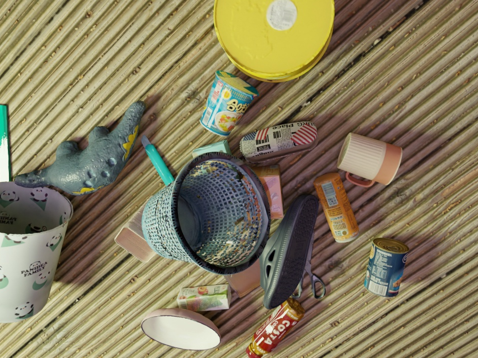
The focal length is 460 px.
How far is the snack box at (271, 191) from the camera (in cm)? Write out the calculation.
Opposite edges: (262, 166), (282, 218)
Real span ≈ 11.9 cm
Apparent span = √((282 - 262)² + (218 - 166)²) = 56 px
Depth = focal length × real span / apparent span = 460 × 11.9 / 56 = 97.8 cm
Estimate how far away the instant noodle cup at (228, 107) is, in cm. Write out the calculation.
Opposite edges: (239, 77), (212, 132)
Real span ≈ 12.6 cm
Apparent span = √((239 - 212)² + (132 - 77)²) = 61 px
Depth = focal length × real span / apparent span = 460 × 12.6 / 61 = 95.0 cm
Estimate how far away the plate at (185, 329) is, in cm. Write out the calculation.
Opposite edges: (141, 321), (220, 337)
Real span ≈ 19.1 cm
Apparent span = √((220 - 141)² + (337 - 321)²) = 81 px
Depth = focal length × real span / apparent span = 460 × 19.1 / 81 = 108.5 cm
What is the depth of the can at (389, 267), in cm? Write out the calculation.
Opposite edges: (393, 238), (378, 295)
Real span ≈ 12.8 cm
Apparent span = √((393 - 378)² + (295 - 238)²) = 59 px
Depth = focal length × real span / apparent span = 460 × 12.8 / 59 = 99.8 cm
